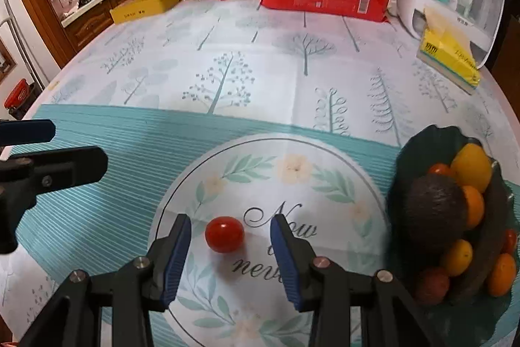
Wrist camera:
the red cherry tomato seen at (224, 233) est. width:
2.7 cm
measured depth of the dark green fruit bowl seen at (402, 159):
14.9 cm
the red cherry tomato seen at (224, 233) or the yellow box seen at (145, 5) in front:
The red cherry tomato
